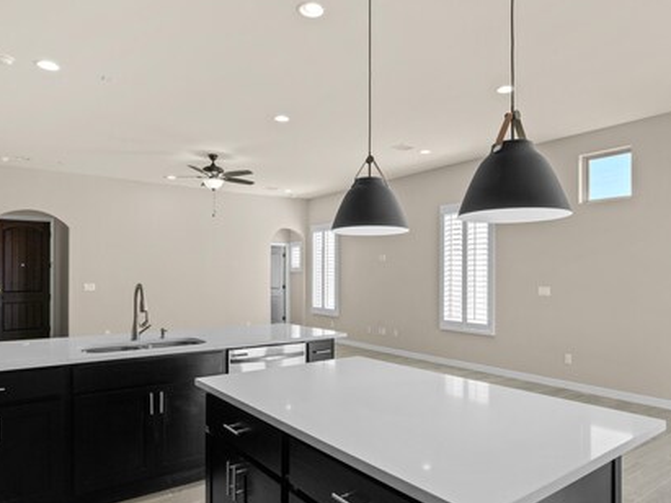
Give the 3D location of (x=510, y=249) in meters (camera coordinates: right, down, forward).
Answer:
(2.32, -0.02, 6.19)

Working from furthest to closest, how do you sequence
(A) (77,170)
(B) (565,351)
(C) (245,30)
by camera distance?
(A) (77,170) > (B) (565,351) > (C) (245,30)

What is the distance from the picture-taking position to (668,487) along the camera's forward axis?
2.95 m

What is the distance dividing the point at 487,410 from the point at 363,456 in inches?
24.9

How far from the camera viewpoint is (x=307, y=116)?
516 centimetres

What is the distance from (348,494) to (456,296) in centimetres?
593

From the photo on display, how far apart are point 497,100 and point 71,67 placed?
3.70m

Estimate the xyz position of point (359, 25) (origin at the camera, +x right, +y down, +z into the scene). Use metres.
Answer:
(0.17, -1.51, 3.29)

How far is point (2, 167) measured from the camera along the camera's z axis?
296 inches

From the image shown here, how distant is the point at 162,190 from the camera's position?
882 cm

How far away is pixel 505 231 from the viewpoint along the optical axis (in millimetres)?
6261

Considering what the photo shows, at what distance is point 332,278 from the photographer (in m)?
9.58

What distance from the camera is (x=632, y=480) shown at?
3054 millimetres

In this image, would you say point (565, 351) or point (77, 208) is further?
point (77, 208)

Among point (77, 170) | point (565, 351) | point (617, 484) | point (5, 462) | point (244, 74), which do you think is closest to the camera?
point (617, 484)

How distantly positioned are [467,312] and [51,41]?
558cm

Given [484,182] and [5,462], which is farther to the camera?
[5,462]

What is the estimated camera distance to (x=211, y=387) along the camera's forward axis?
200 cm

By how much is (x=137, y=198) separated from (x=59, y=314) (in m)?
2.41

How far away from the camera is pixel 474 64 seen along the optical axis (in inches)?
149

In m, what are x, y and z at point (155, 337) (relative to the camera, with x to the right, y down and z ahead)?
(-1.38, 0.67, 3.69)

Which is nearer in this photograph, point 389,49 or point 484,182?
point 484,182

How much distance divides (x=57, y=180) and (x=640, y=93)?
318 inches
